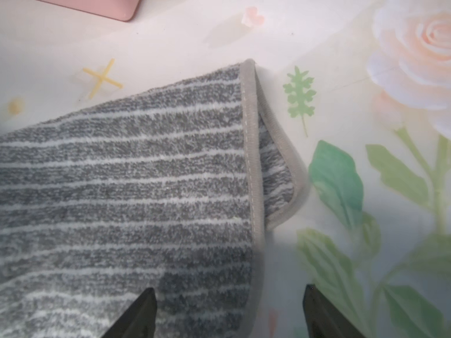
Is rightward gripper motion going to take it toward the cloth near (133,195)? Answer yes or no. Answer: no
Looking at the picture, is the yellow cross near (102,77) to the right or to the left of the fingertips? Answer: left
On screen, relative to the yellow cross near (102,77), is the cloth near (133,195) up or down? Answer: down
